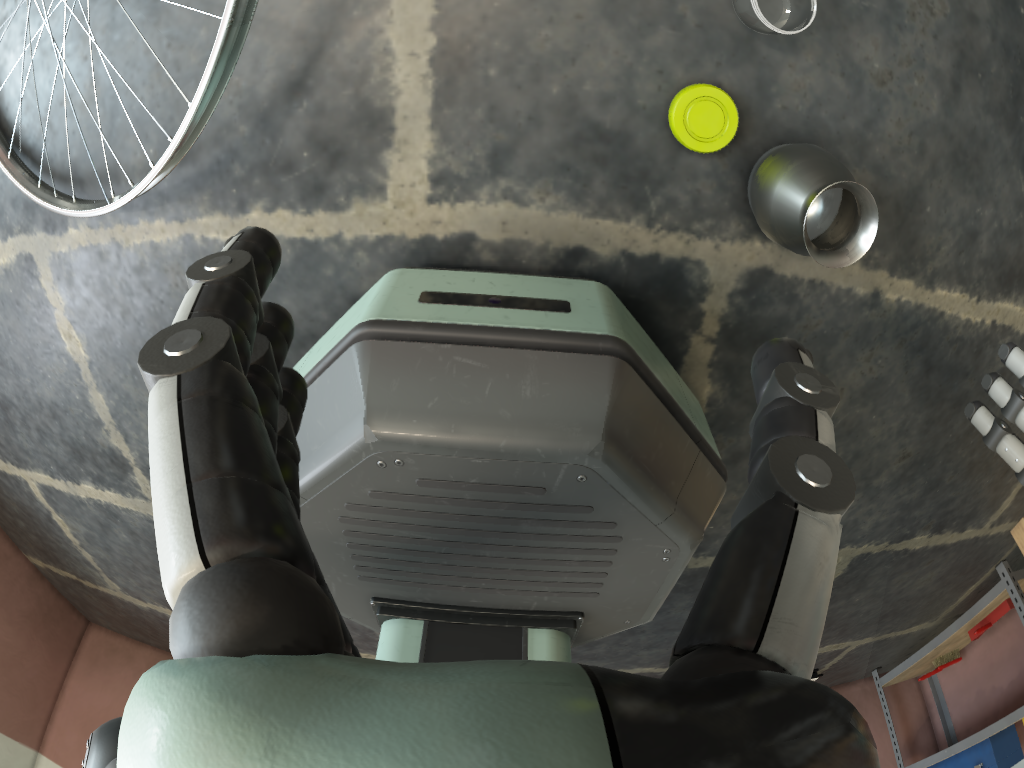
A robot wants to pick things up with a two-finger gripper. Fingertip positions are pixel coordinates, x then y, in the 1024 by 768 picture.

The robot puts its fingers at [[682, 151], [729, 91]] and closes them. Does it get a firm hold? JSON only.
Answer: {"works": true}

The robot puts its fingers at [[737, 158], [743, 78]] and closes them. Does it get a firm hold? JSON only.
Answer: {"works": false, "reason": "slips"}

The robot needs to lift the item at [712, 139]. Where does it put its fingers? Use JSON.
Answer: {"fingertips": [[686, 155], [717, 79]]}

